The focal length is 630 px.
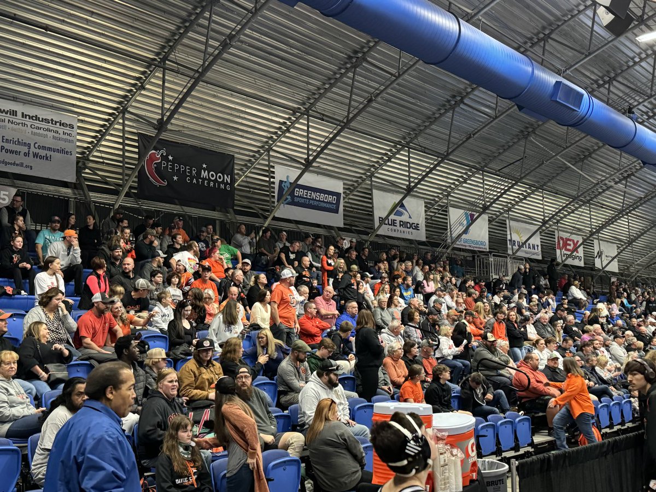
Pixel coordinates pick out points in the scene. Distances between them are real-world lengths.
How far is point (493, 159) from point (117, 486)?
19.4m

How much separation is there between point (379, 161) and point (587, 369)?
905 centimetres

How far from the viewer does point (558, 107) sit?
13.9 metres

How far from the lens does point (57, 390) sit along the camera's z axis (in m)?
5.97

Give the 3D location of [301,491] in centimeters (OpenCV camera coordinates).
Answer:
(-25, 228, 582)

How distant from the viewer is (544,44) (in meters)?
15.7

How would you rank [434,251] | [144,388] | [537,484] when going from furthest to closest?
[434,251]
[144,388]
[537,484]

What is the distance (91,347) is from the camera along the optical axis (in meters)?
7.13

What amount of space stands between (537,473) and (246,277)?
8.57m

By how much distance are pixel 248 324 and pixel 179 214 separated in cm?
786

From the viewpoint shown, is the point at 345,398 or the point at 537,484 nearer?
the point at 537,484

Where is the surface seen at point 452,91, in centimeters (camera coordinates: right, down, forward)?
(341, -423, 1709)

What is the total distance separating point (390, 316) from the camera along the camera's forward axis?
12.1m

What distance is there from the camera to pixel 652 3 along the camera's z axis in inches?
581

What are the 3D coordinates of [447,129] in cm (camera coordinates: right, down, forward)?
(358, -347, 1870)

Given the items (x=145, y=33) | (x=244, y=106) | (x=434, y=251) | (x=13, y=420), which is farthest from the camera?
(x=434, y=251)

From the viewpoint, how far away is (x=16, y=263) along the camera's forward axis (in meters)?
9.68

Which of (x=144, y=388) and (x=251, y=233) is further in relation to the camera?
(x=251, y=233)

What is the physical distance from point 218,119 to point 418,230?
7.14m

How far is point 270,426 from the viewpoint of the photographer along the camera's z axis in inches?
230

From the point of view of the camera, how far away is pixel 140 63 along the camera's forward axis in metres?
13.0

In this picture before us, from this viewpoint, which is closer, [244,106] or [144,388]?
[144,388]

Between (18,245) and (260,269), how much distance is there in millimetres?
6042
